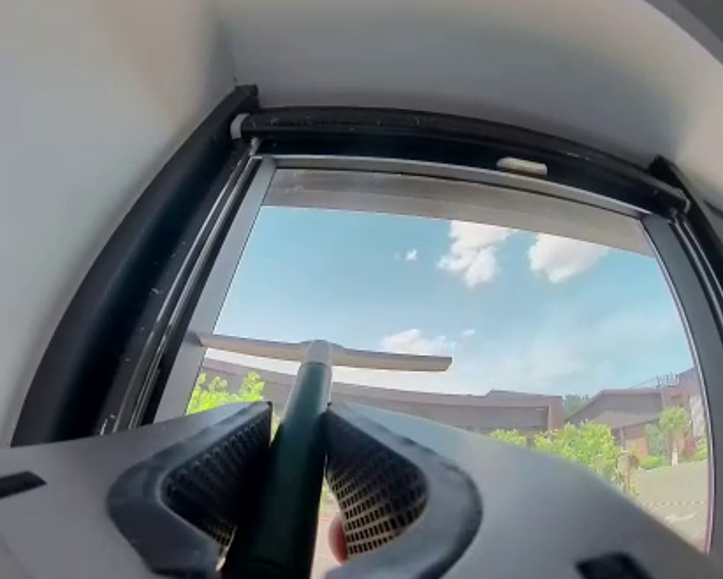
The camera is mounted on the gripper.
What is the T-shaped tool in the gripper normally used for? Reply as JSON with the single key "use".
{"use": "wiping water off glass"}

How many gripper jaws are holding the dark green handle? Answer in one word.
Two

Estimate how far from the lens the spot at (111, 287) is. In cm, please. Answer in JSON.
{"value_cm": 16.5}

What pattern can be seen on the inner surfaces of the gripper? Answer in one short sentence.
The inner surfaces have a grid-like mesh pattern.

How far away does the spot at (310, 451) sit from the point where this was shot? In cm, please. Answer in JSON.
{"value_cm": 9.5}

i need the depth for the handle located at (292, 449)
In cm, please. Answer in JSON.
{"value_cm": 9.4}

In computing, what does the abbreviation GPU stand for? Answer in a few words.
Graphics processing unit

